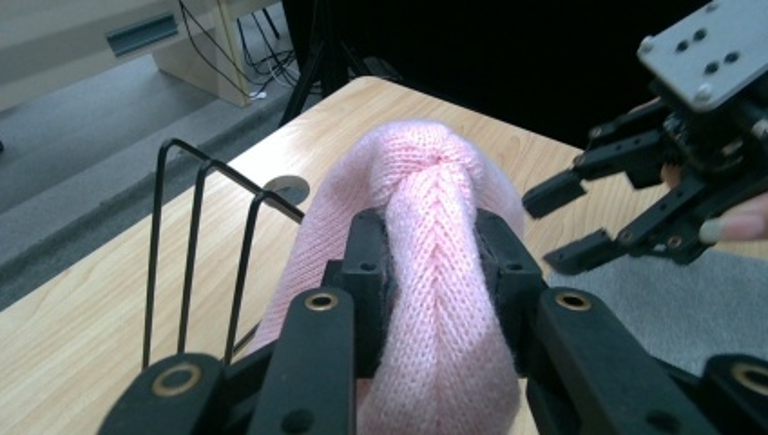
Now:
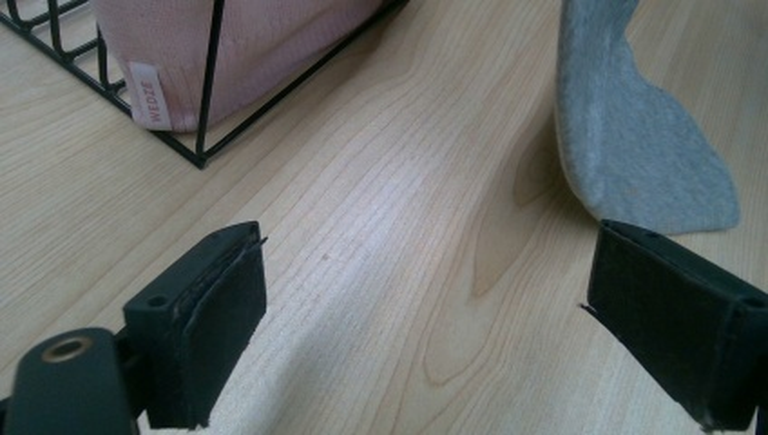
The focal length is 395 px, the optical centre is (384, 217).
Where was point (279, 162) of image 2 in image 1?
out of view
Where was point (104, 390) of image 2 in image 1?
on the gripper
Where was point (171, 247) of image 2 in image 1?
out of view
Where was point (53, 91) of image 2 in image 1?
out of view
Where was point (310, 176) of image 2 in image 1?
out of view
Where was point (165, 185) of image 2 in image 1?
out of view
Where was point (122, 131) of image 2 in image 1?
out of view
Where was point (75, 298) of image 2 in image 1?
out of view
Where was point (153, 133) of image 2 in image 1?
out of view
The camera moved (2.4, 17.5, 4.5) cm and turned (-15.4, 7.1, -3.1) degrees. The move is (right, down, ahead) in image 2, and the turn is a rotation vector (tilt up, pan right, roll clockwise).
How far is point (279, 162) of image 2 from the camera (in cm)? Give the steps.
Match in image 1: out of view, so can't triangulate
Estimated depth ≈ 19.2 cm
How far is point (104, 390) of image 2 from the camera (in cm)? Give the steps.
Match in image 1: it moves with the camera, so can't triangulate
Estimated depth ≈ 5.1 cm
